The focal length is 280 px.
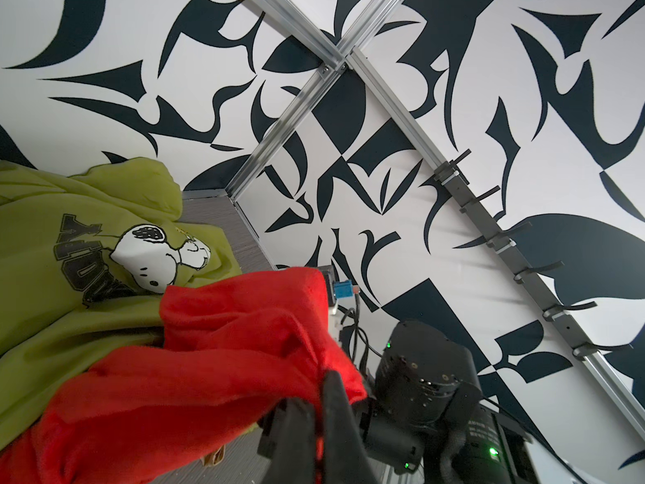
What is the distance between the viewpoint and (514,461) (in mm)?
233

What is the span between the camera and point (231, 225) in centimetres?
68.7

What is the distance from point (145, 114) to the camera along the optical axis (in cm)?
42.9

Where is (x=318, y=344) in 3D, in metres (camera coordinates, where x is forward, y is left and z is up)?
(0.095, 0.001, -0.032)

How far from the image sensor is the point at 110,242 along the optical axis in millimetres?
322

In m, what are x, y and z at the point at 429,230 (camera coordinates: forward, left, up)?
(0.604, -0.231, 0.024)

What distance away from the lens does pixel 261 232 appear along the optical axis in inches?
30.89

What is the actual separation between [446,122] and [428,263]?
27.6cm

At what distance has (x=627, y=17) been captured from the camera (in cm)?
42.6

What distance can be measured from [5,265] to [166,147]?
1.012ft

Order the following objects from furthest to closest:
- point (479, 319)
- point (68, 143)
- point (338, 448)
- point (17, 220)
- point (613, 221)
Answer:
point (479, 319)
point (613, 221)
point (68, 143)
point (17, 220)
point (338, 448)

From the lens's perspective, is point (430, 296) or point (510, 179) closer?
point (510, 179)

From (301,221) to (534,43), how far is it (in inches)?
22.13

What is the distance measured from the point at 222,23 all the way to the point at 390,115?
0.343 m

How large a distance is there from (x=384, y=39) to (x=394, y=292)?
519 mm

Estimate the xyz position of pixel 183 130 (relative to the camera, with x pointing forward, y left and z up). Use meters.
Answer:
(0.505, 0.261, 0.196)

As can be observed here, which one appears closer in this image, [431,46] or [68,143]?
[68,143]

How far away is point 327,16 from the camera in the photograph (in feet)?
1.647

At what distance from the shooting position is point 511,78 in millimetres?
498

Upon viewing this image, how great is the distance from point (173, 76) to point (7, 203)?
0.257 m

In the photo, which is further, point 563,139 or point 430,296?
point 430,296

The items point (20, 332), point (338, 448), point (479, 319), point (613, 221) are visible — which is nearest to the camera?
point (338, 448)

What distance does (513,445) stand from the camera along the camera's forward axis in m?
0.243
